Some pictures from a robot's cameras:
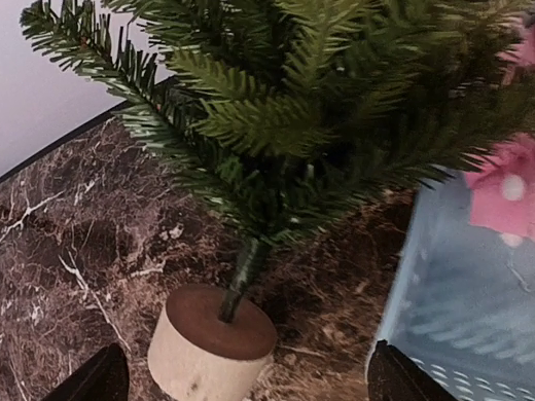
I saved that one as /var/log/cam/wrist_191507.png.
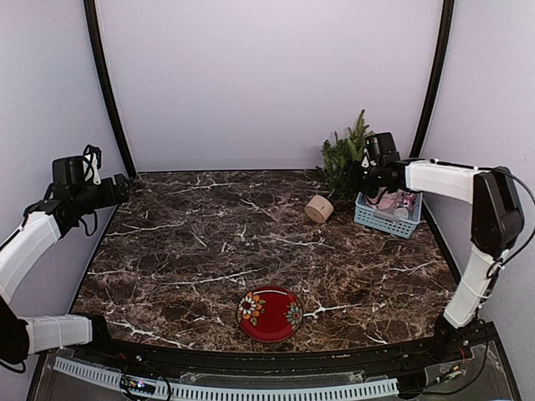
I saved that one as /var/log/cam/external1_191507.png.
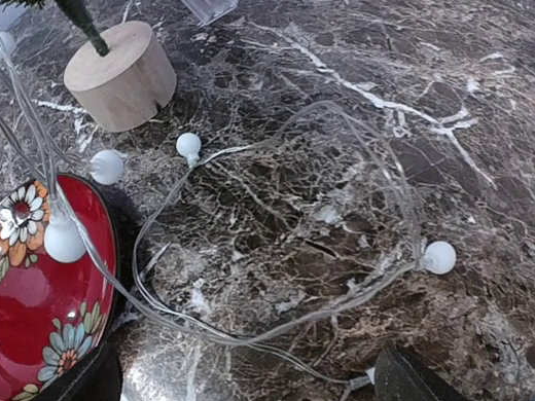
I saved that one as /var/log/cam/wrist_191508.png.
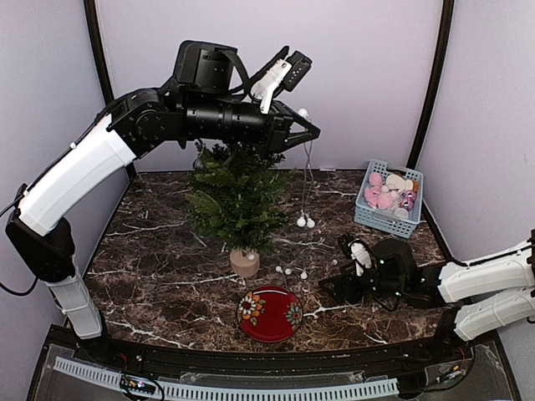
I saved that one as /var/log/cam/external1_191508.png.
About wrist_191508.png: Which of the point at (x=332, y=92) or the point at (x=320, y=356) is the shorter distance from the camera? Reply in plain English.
Of the point at (x=332, y=92) and the point at (x=320, y=356), the one in front from the camera's view is the point at (x=320, y=356).

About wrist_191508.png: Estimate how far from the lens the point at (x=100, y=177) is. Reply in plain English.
The camera is separated from the point at (x=100, y=177) by 22.2 cm.

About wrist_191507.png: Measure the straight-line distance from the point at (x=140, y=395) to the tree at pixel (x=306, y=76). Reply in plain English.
A straight line from the point at (x=140, y=395) to the tree at pixel (x=306, y=76) would be 30.6 cm long.

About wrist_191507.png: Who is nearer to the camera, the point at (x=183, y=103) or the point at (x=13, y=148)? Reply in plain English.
Of the point at (x=183, y=103) and the point at (x=13, y=148), the one in front from the camera's view is the point at (x=183, y=103).

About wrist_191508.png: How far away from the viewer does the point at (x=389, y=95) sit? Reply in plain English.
The picture puts the point at (x=389, y=95) at a depth of 21.1 cm.

